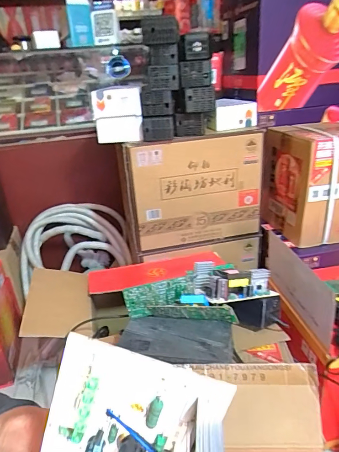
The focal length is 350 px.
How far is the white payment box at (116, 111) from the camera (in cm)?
88.9
